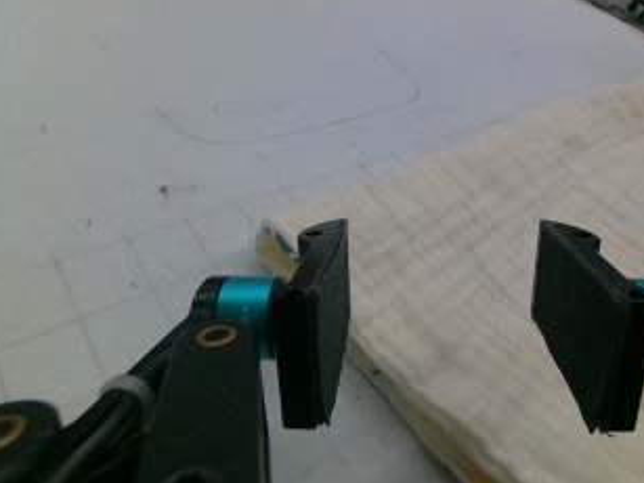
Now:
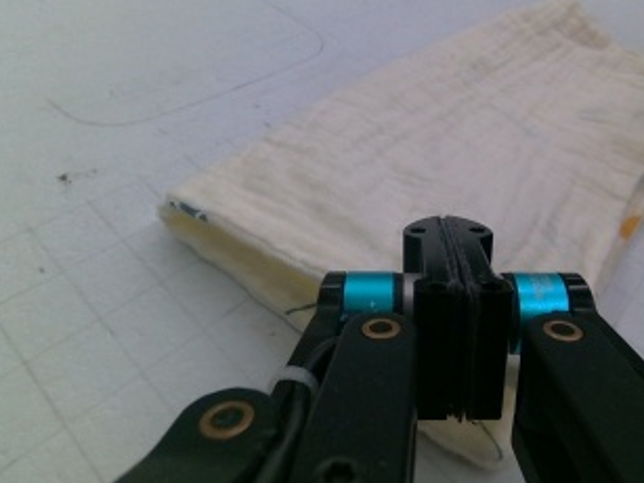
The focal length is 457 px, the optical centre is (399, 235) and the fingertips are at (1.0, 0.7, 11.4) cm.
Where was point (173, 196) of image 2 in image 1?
[270, 224]
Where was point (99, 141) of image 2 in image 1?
[200, 157]
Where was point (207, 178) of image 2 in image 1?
[305, 213]
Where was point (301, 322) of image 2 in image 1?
[386, 385]
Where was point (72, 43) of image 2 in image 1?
[184, 54]
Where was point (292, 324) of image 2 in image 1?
[378, 387]
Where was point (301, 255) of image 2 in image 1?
[389, 317]
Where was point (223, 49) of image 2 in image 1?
[323, 81]
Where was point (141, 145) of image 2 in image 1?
[239, 168]
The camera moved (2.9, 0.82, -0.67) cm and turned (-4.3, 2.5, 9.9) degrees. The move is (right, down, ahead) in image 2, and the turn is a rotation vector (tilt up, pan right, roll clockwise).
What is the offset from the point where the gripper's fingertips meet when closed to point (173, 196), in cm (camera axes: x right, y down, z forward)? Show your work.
In image 1: (270, 224)
Lens distortion: small
With the camera's turn undone = (270, 224) rotated by (4.3, -2.5, -9.9) degrees = (245, 214)
Disparity in x = 245 - 173 = 72 px
Pixels from centre = 245 - 399 = -154 px
Depth = (focal length * move right - pixels from centre * move ahead) / disparity = (457 * 2.9 - (-154) * (-0.67)) / 72 = (1325.3 - 103.18) / 72 = 1222.12 / 72 = 17.0 cm
Right of the camera = (x - centre x) * depth / focal length = (173 - 399) * 17.0 / 457 = -8.4 cm
Down from the camera = (y - centre y) * depth / focal length = (196 - 235) * 17.0 / 457 = -1.5 cm
From the fingertips = (right, down, depth) - fingertips = (-8.4, -1.5, 17.0) - (1.0, 0.7, 11.4) = (-9.4, -2.2, 5.6) cm
Between the fingers? no
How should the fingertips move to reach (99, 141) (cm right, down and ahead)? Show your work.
In image 1: (200, 157)
Lens distortion: small
With the camera's turn undone = (200, 157) rotated by (4.3, -2.5, -9.9) degrees = (159, 158)
Disparity in x = 159 - 99 = 60 px
Pixels from centre = 159 - 399 = -240 px
Depth = (focal length * move right - pixels from centre * move ahead) / disparity = (457 * 2.9 - (-240) * (-0.67)) / 60 = (1325.3 - 160.8) / 60 = 1164.5 / 60 = 19.4 cm
Right of the camera = (x - centre x) * depth / focal length = (99 - 399) * 19.4 / 457 = -12.7 cm
Down from the camera = (y - centre y) * depth / focal length = (141 - 235) * 19.4 / 457 = -4.0 cm
From the fingertips = (right, down, depth) - fingertips = (-12.7, -4.0, 19.4) - (1.0, 0.7, 11.4) = (-13.7, -4.7, 8.0) cm
Between the fingers? no
